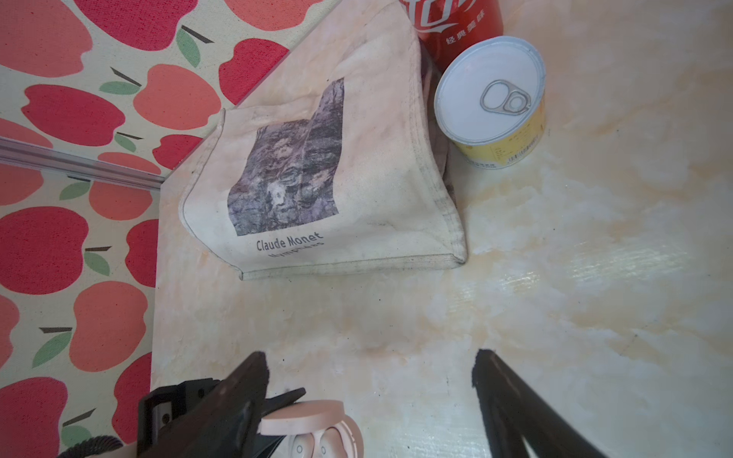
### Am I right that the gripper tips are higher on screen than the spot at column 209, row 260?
No.

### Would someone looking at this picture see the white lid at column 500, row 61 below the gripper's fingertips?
No.

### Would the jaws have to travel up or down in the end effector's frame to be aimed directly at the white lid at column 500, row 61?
Up.

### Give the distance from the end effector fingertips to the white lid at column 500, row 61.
Roughly 20.5cm.

